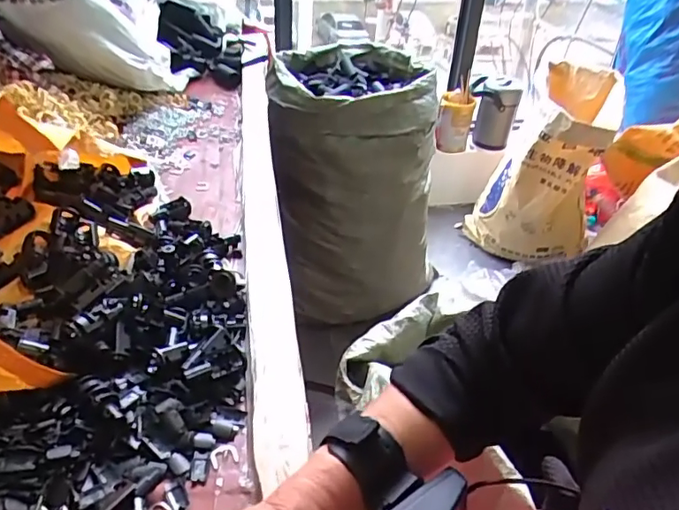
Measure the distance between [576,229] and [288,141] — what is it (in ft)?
3.224

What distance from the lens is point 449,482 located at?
0.335 m

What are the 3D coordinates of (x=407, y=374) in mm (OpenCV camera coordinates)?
(46, 80, 369)

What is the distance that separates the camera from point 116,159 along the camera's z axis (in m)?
0.687

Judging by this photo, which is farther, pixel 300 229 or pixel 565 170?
pixel 565 170

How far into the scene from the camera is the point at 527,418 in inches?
14.11

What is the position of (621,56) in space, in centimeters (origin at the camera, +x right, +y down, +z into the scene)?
(90.0, -63.3, 174.3)

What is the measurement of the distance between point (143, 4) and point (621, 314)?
1.068 meters

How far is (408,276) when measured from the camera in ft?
4.838

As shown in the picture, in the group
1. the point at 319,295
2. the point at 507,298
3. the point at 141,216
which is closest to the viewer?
the point at 507,298

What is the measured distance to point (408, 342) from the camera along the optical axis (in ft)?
2.497

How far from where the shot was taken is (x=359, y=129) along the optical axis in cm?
111.5

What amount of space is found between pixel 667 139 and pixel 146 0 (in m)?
1.317

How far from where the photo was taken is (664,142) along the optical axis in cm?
145.2

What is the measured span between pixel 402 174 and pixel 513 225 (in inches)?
23.68

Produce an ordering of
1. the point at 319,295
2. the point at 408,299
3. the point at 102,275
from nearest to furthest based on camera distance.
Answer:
the point at 102,275 → the point at 319,295 → the point at 408,299

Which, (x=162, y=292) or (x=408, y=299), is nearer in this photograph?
(x=162, y=292)

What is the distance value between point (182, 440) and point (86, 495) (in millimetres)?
75

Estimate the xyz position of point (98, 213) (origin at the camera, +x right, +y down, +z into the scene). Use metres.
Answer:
(-0.280, -0.048, 0.635)

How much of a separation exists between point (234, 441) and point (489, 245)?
4.810ft

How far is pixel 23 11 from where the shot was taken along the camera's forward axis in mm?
891

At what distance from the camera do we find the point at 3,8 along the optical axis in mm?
903
